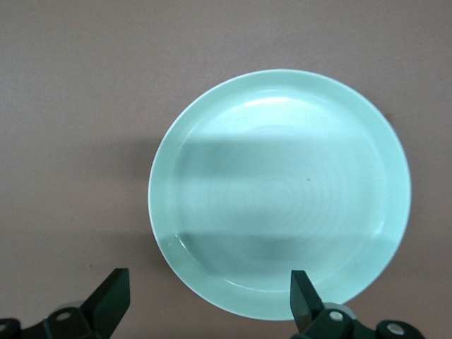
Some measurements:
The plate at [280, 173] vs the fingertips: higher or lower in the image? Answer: The plate at [280, 173] is higher in the image.
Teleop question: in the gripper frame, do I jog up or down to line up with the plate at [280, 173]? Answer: Shift up.
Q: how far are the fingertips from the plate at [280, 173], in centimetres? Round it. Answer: Looks like 9 cm.
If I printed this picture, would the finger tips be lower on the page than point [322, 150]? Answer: Yes.
